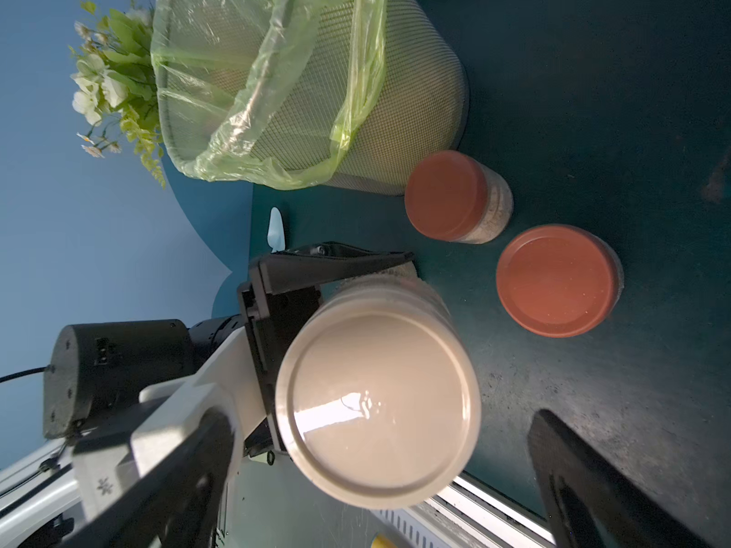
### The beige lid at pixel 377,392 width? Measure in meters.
0.076 meters

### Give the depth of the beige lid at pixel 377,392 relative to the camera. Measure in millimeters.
113 millimeters

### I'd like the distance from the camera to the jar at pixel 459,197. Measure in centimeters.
28.8 centimeters

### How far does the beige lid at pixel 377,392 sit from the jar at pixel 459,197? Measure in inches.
8.5 inches

